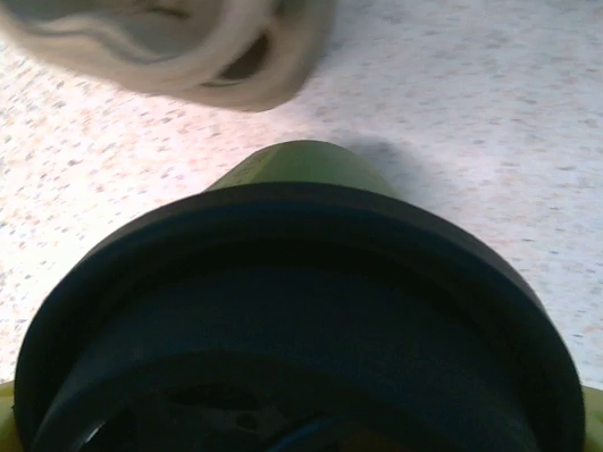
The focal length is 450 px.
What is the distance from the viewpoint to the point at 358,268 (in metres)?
0.063

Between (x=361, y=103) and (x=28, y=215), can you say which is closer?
(x=361, y=103)

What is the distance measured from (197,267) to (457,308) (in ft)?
0.126

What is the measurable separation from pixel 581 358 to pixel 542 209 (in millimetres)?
102

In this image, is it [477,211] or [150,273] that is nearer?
[150,273]

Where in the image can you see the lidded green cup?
(300,173)

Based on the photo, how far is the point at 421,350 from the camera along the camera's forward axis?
56 mm

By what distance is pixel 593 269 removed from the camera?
275mm

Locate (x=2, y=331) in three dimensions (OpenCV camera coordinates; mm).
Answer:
(-220, 77, 313)

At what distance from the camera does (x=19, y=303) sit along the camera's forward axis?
0.307m

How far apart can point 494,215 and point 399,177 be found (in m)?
0.061

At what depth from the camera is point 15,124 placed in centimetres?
27.7

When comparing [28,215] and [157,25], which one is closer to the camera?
[157,25]

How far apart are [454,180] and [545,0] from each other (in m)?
0.105

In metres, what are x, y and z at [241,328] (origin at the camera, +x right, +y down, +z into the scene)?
(-0.007, 0.012, 0.052)

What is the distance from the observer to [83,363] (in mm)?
59

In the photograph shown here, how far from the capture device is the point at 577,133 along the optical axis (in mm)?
258

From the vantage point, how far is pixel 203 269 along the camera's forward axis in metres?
0.064
